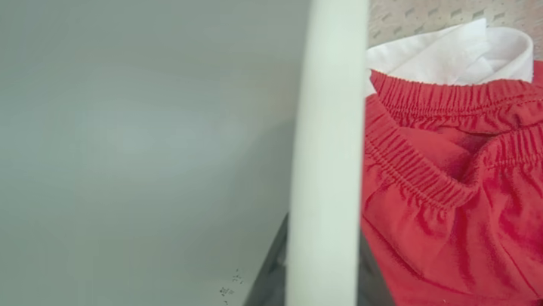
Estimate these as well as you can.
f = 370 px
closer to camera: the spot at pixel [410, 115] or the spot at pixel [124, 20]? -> the spot at pixel [410, 115]
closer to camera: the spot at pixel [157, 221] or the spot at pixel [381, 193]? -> the spot at pixel [381, 193]
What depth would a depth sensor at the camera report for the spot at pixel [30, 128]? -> 0.21 m
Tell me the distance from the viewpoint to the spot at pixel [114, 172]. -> 0.21 m
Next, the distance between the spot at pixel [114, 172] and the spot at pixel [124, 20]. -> 0.08 m
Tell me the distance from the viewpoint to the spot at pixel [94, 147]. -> 0.21 m
